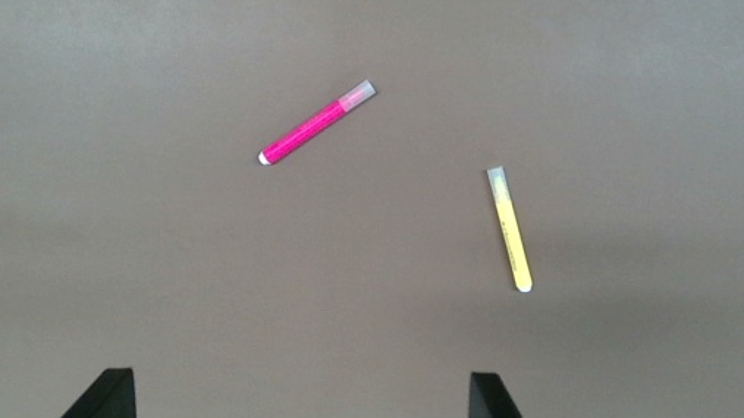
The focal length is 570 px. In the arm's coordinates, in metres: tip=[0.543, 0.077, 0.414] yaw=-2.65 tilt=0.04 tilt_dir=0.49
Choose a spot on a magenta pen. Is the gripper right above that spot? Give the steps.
Magenta pen: pixel (317, 123)
Going straight down, the gripper lands at: (345, 188)
Error right in the image ≈ -0.028 m
Error up in the image ≈ 0.067 m
Image right, in the arm's axes = (cos(yaw), sin(yaw)) = (cos(-2.65), sin(-2.65)) = (-0.882, -0.472)
Image up, in the arm's axes = (-sin(yaw), cos(yaw)) = (0.472, -0.882)
Move = error right × image right + error up × image up = -0.028 × (-0.882, -0.472) + 0.067 × (0.472, -0.882) = (0.056, -0.046) m
Target = tip + move = (0.543, 0.077) + (0.056, -0.046) = (0.599, 0.031) m
Distance to move = √(0.056² + (-0.046)²) = 0.072 m
Lined up (within 0.02 m)? 0.072 ≥ 0.02, so no
